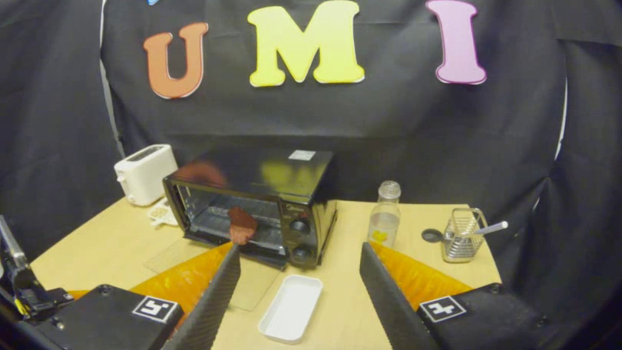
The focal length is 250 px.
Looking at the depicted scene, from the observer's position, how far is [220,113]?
0.797 m

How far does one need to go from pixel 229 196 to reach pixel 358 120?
1.460ft

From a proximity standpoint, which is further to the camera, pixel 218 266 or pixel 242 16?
pixel 242 16

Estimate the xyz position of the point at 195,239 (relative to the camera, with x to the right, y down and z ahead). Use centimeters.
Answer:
(-27.2, 18.1, 52.5)

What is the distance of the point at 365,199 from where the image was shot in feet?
2.677

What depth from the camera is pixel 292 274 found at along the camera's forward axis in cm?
47.2

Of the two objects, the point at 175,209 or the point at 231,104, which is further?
the point at 231,104

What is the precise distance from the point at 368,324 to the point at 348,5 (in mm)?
880

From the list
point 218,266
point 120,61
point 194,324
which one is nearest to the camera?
point 194,324

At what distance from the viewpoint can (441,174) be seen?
27.98 inches

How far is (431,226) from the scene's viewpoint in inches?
23.24

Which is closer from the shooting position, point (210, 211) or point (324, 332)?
point (324, 332)

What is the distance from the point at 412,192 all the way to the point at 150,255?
2.620ft

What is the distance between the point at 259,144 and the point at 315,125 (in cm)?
20.9

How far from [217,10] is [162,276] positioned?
2.960 ft

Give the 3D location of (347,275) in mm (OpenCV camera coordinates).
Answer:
(77, 236, 466)

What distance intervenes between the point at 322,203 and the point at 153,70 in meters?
0.895

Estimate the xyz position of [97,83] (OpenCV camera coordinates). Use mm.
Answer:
(-960, -438, 704)

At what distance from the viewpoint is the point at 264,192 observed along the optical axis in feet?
1.391

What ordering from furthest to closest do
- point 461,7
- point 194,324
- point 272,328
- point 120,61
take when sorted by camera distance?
point 120,61, point 461,7, point 272,328, point 194,324

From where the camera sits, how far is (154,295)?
0.079 m

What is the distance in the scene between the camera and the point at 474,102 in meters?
0.582

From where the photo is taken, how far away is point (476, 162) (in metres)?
0.659
